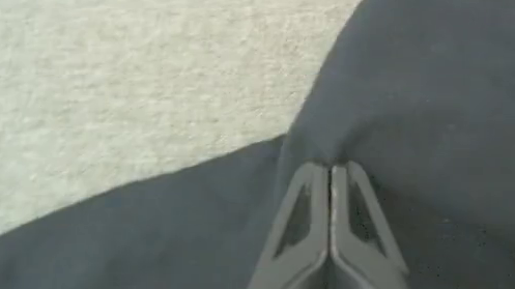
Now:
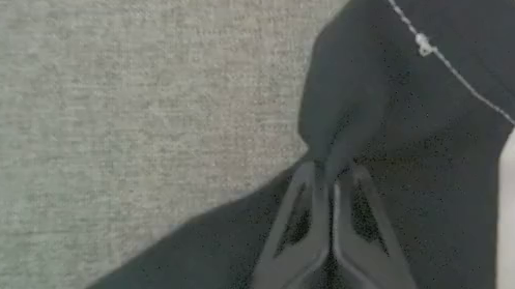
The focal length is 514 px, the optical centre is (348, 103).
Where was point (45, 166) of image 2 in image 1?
[254, 112]
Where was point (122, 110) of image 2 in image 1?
[303, 76]
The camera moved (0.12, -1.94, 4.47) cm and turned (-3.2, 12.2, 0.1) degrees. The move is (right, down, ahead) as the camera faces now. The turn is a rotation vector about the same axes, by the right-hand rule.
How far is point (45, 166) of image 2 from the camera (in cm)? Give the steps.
Same point in image 1: (254, 112)
Lens distortion: small
With the camera's turn undone = (254, 112) rotated by (3.2, -12.2, -0.1) degrees = (134, 83)
Parallax in x = 134 - 45 = 89 px
Pixels from centre = 134 - 348 = -214 px
Depth = (focal length · move right - pixels from centre · move ahead) / parallax = (514 · 0.12 - (-214) · 4.47) / 89 = (61.68 - (-956.58)) / 89 = 1018.26 / 89 = 11.4 cm
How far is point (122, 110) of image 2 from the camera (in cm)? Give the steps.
Same point in image 1: (303, 76)
Lens distortion: small
With the camera's turn undone = (303, 76) rotated by (3.2, -12.2, -0.1) degrees = (188, 45)
Parallax in x = 188 - 122 = 66 px
Pixels from centre = 188 - 348 = -160 px
Depth = (focal length · move right - pixels from centre · move ahead) / parallax = (514 · 0.12 - (-160) · 4.47) / 66 = (61.68 - (-715.2)) / 66 = 776.88 / 66 = 11.8 cm
